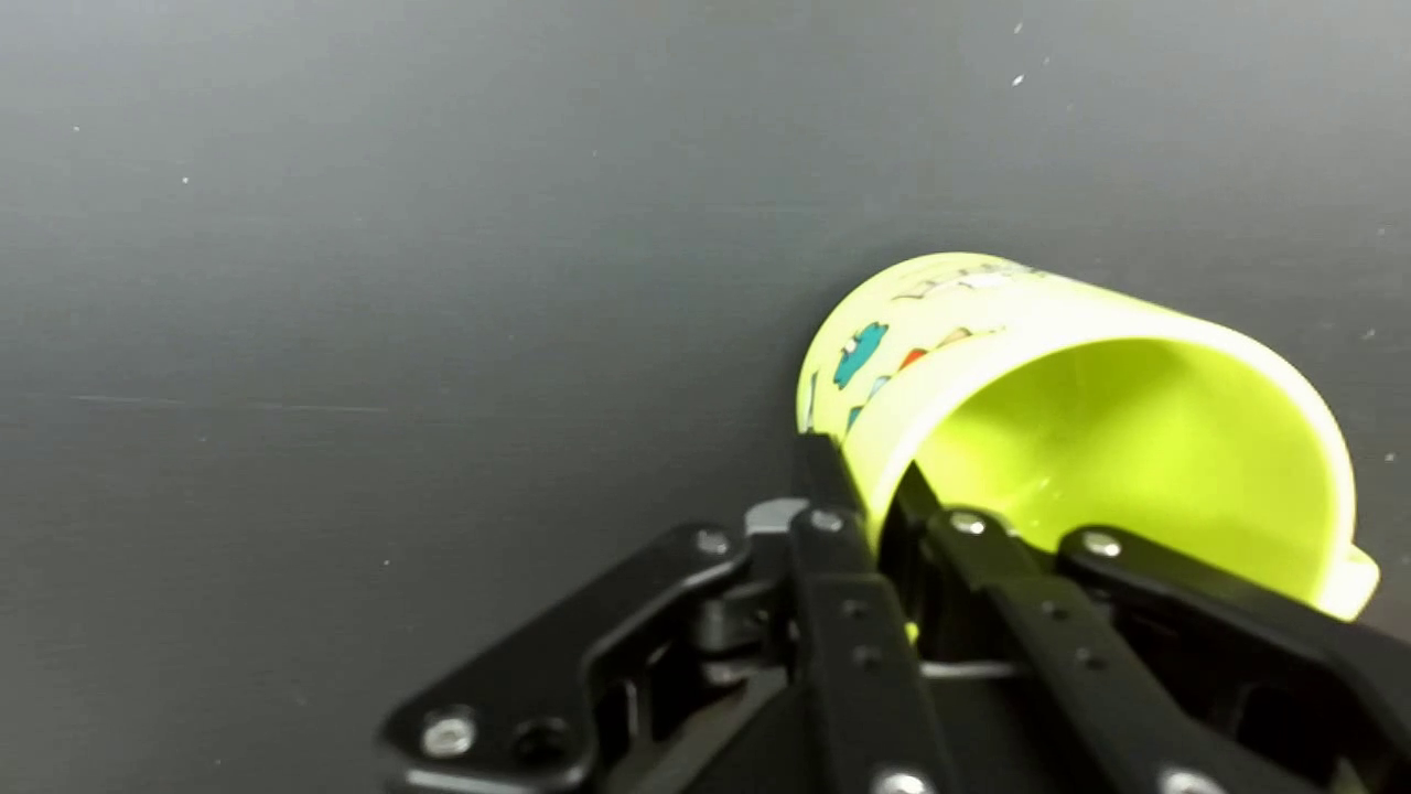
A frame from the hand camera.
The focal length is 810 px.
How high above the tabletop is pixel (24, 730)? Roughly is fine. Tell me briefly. It's 0 cm up.
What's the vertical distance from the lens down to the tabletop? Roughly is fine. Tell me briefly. The camera is at 24 cm.
